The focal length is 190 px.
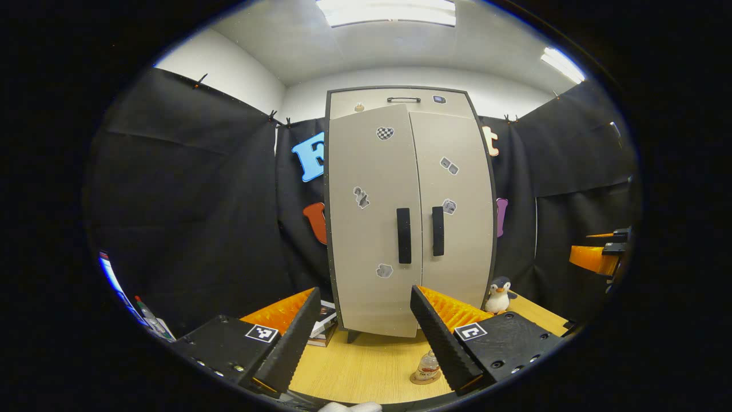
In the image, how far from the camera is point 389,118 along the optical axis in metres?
0.414

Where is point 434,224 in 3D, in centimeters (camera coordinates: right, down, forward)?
(16.8, 4.3, 41.8)

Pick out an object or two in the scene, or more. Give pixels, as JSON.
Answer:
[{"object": "coaster", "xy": [424, 378]}]

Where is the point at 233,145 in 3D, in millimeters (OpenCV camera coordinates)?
(-680, -366, 706)

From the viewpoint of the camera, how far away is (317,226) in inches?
43.53

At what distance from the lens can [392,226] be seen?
0.433m

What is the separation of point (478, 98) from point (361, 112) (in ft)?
5.406

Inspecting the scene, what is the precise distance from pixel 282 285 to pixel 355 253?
2.816 feet

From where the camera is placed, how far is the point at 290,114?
1553 mm

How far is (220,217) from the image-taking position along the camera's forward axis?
0.655 metres

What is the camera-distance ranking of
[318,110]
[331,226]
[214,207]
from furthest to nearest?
[318,110] > [214,207] > [331,226]

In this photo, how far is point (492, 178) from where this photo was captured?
44.0 cm

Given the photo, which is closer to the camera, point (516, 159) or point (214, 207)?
point (214, 207)

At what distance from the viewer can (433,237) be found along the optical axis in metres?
0.422

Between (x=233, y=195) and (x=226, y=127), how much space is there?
404mm

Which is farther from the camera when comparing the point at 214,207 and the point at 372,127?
the point at 214,207

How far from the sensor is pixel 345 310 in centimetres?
48.7

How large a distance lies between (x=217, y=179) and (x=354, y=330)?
2.995 ft
